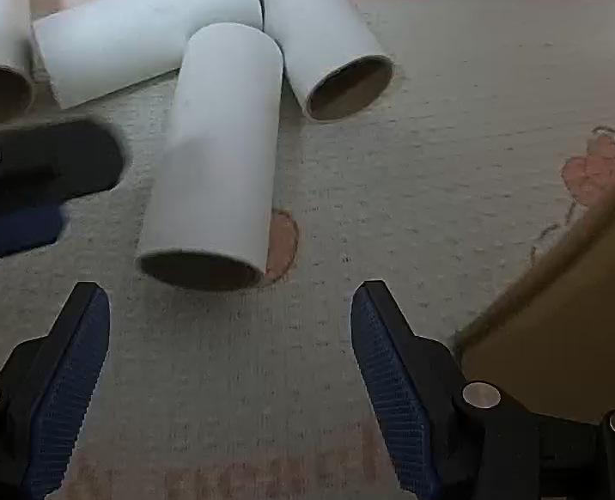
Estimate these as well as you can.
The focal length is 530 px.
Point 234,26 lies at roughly 7.9in from the camera.
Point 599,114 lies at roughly 10.1in from the camera.
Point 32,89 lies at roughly 7.9in from the camera.
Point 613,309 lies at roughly 4.0in from the camera.
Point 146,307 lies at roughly 7.4in from the camera.
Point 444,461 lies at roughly 3.0in from the camera.
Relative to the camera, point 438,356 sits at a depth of 3.8in.
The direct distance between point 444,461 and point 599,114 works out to 9.9in.
